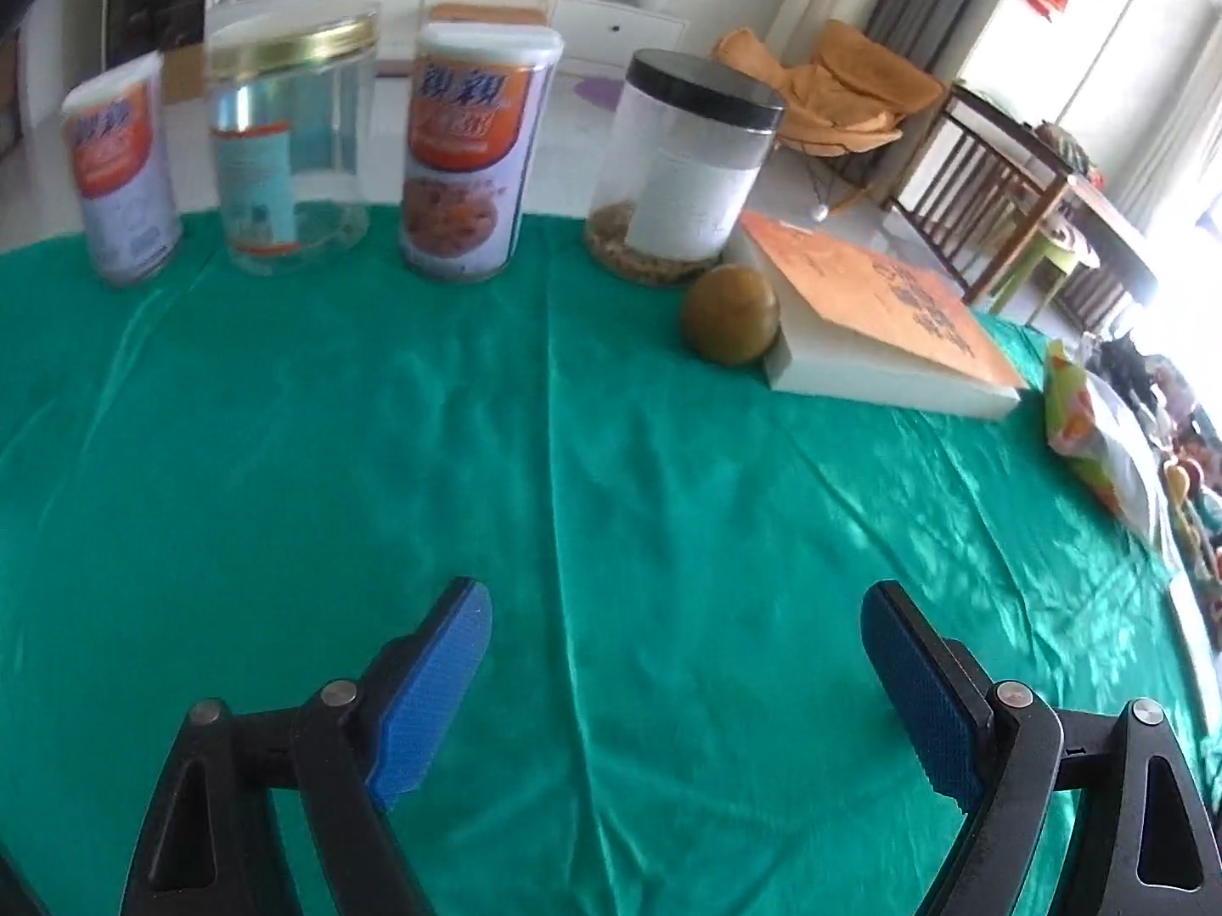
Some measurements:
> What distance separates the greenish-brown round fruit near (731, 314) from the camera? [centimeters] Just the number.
23.5
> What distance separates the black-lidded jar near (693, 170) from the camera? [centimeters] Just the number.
22.8
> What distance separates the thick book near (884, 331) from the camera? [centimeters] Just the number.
26.1
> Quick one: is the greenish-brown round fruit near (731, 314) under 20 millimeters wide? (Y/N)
N
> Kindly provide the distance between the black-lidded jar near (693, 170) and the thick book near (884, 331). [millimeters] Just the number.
130
